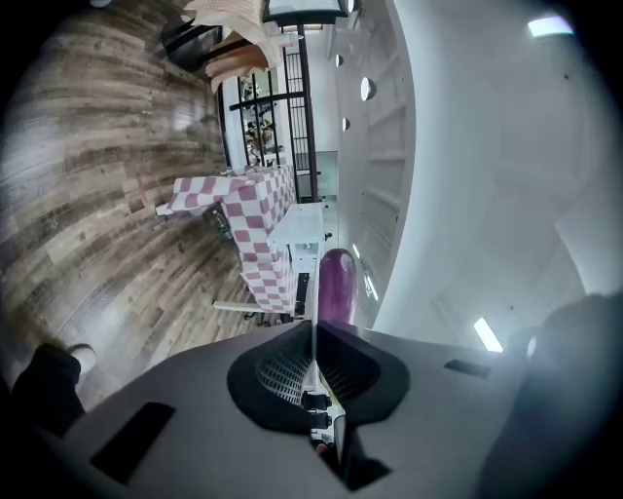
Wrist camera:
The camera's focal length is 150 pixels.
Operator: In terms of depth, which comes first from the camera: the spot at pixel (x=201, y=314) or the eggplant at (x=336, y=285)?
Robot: The eggplant at (x=336, y=285)
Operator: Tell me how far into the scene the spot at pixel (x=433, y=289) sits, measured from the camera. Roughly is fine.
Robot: 243 cm
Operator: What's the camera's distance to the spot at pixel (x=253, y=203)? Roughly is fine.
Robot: 62 cm
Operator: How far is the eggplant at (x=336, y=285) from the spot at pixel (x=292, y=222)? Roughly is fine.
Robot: 67 cm
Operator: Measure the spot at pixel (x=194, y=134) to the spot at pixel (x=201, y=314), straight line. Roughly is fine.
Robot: 154 cm
